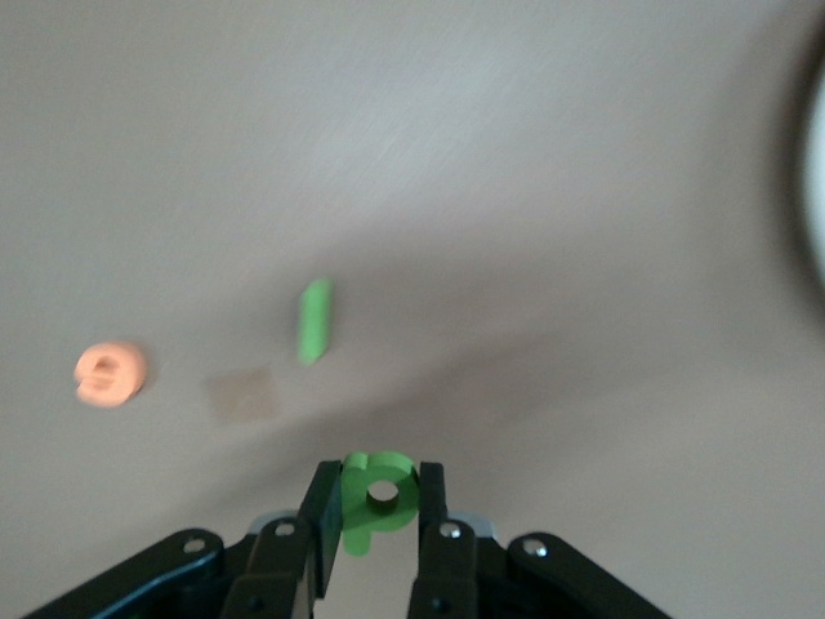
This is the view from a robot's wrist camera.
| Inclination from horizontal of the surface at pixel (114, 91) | 0° |
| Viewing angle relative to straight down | 11° |
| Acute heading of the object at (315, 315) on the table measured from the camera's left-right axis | 84° |
